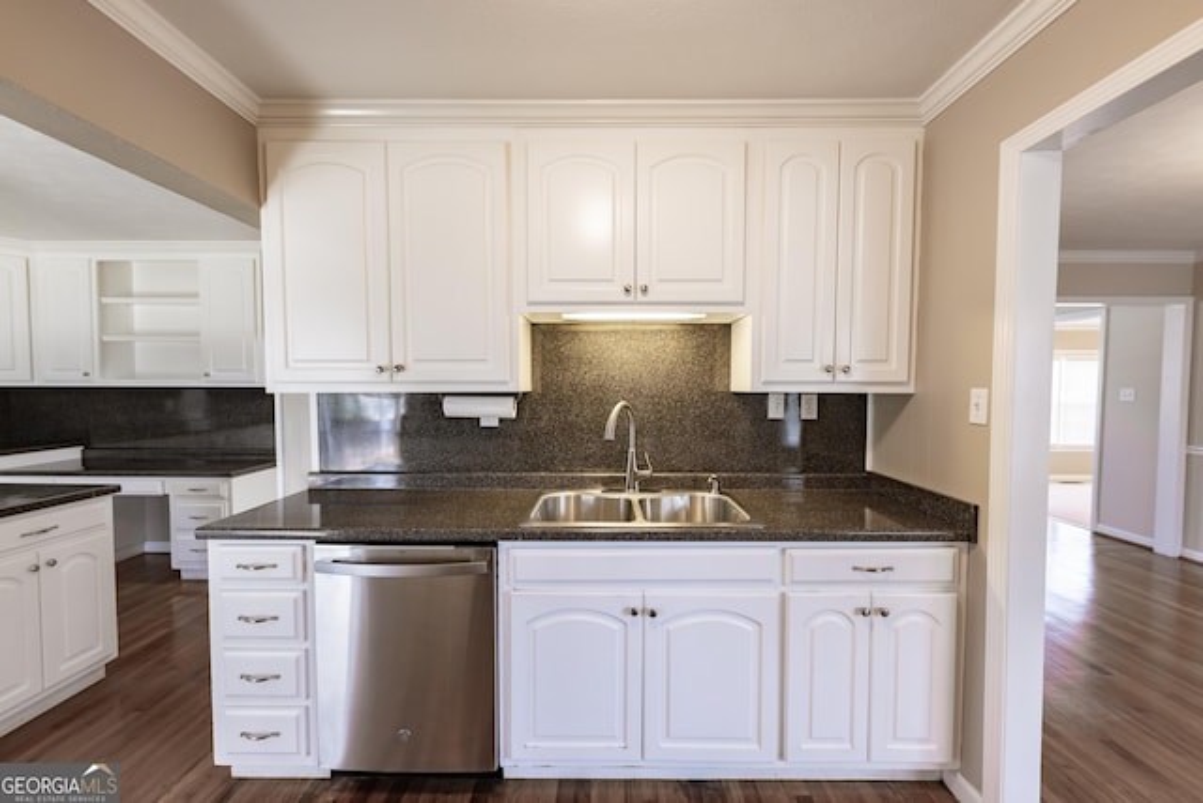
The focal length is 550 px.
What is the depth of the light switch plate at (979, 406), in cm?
174.0
